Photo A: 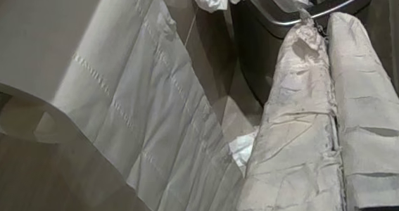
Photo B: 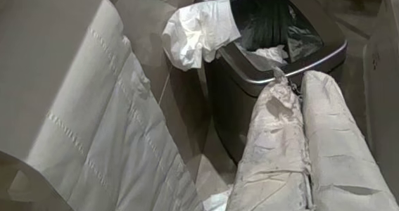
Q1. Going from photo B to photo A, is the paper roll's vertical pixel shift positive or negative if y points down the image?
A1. negative

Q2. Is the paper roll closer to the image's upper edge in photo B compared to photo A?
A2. no

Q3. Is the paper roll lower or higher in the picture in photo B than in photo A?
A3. lower

